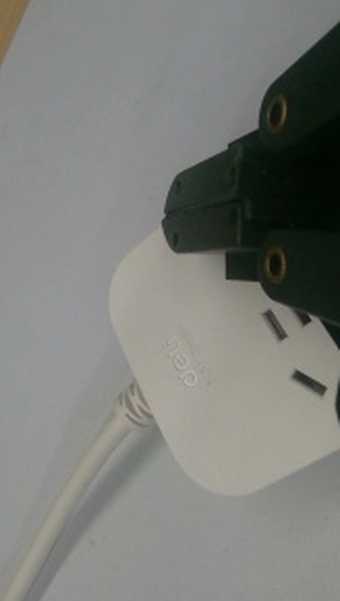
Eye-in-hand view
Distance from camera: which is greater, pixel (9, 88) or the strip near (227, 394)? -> pixel (9, 88)
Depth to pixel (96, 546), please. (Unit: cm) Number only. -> 16.0
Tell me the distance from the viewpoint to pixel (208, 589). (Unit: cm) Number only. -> 13.8
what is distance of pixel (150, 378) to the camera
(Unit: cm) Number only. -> 10.8
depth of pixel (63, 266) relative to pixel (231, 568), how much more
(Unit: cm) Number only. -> 4.7
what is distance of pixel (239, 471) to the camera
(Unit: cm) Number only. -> 9.0
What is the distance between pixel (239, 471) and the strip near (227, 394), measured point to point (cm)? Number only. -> 1.5
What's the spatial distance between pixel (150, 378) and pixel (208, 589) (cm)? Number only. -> 7.4
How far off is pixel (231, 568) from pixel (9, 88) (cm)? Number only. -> 21.9
